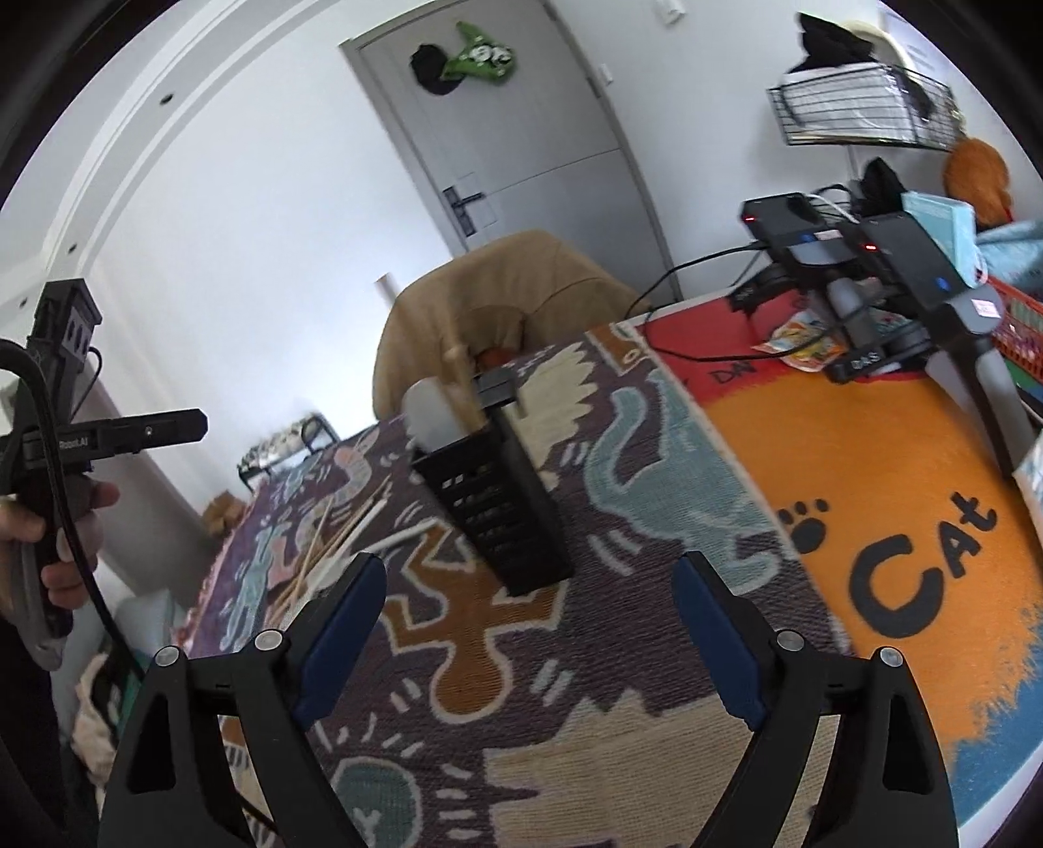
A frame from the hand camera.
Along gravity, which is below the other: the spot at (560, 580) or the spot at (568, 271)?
the spot at (560, 580)
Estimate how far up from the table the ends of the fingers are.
around 10.6 cm
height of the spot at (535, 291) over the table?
around 4.9 cm
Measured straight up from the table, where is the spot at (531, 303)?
around 3.2 cm
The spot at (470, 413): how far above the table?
around 12.8 cm
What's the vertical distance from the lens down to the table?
around 20.3 cm
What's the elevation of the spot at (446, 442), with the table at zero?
around 12.0 cm
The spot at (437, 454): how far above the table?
around 11.7 cm
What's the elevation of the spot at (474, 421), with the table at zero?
around 12.3 cm
